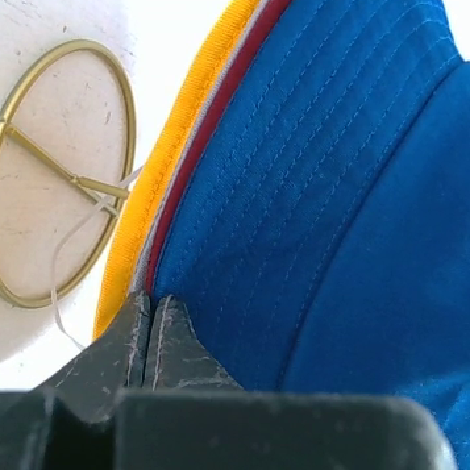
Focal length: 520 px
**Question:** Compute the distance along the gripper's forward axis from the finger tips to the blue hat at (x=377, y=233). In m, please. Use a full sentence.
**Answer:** The approach-axis offset between the TCP and the blue hat at (x=377, y=233) is 0.027 m.

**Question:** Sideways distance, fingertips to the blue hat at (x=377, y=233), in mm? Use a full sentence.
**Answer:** Compared with the fingertips, the blue hat at (x=377, y=233) sits off to the side by 69 mm right.

